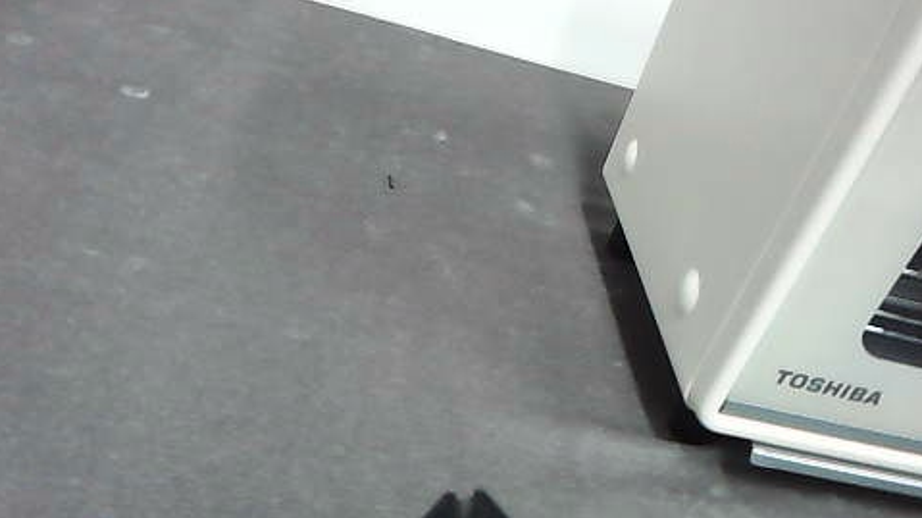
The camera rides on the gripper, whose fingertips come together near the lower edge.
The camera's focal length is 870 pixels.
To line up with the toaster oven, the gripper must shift right.
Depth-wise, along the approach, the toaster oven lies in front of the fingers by 6 inches.
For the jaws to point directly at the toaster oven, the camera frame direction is up.
